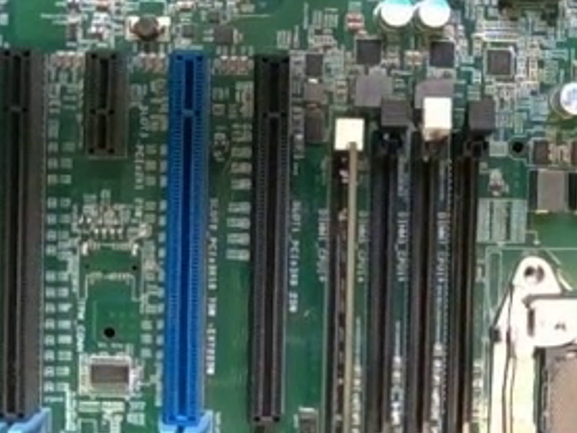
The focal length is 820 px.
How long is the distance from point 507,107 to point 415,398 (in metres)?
0.078

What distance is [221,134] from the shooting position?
0.209m

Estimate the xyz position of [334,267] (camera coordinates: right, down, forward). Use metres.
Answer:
(0.012, 0.013, 0.210)

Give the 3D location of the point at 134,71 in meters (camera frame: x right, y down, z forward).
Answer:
(-0.039, -0.037, 0.208)

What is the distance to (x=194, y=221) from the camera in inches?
7.90

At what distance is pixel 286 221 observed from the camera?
209 millimetres

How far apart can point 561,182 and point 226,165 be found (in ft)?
0.279

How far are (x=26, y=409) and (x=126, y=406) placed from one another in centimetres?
2.4

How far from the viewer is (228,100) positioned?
20.9 centimetres

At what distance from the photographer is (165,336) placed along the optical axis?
203mm

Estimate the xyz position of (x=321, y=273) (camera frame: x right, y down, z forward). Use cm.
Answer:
(0.9, 1.5, 21.1)

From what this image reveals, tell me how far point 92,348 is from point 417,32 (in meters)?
0.116

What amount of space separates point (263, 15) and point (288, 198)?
1.86 inches

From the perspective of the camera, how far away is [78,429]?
21.2 cm

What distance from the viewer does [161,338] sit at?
0.694 feet

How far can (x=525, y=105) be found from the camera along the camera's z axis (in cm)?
21.0

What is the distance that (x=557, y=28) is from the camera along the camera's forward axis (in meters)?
0.209

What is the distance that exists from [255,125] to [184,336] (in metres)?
0.055
